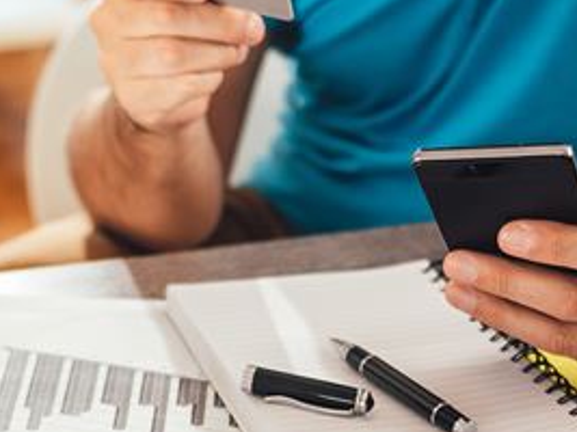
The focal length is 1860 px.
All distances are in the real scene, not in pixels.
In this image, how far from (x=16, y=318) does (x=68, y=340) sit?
0.03 m

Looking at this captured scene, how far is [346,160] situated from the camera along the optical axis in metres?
1.39

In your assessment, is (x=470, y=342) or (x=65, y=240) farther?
(x=65, y=240)

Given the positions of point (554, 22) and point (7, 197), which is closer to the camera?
point (554, 22)

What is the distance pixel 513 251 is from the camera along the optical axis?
0.89 metres

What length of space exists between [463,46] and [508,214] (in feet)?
1.47

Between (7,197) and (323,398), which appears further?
(7,197)

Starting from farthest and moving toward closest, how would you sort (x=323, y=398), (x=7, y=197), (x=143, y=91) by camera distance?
(x=7, y=197) → (x=143, y=91) → (x=323, y=398)

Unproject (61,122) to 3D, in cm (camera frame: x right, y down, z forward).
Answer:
(-19, -8, 152)

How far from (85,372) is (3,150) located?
2.01 metres

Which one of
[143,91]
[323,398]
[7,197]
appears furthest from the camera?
[7,197]

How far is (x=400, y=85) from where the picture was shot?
4.44ft

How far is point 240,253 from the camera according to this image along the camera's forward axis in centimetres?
108

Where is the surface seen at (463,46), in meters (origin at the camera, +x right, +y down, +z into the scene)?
(0.12, -0.12, 1.32)

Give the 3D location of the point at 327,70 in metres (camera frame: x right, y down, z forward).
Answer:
(0.03, -0.11, 1.37)

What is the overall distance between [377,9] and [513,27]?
10 centimetres

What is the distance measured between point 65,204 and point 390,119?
1.12ft

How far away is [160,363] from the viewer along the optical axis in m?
0.94

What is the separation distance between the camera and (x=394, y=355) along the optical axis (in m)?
0.94

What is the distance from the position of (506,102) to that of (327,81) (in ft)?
0.47

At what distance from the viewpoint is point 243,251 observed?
1082mm

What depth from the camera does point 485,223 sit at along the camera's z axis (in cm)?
90

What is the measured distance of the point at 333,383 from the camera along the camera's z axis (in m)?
0.90
